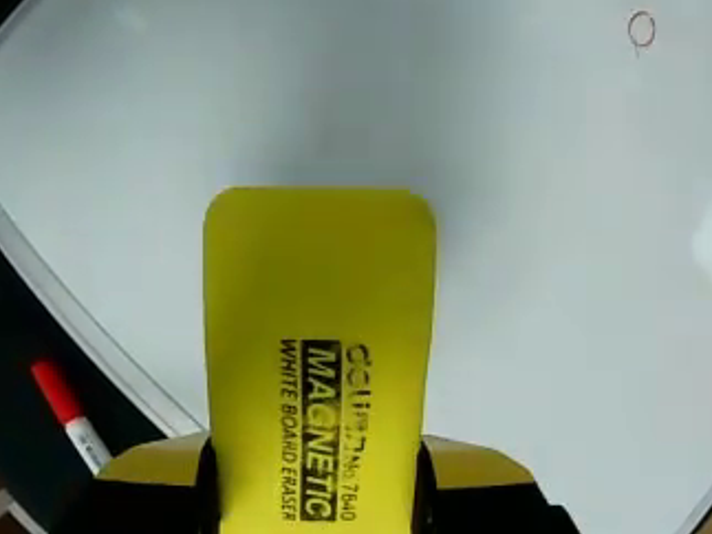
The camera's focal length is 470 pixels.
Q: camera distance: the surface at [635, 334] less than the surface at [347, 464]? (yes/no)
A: No.
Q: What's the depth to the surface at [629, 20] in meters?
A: Roughly 0.230 m.
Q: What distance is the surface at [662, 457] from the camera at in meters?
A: Roughly 0.231 m.
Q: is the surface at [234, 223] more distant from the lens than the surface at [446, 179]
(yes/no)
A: No.
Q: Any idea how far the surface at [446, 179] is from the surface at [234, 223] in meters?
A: Roughly 0.148 m.
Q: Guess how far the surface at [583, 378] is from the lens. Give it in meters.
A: Roughly 0.227 m.
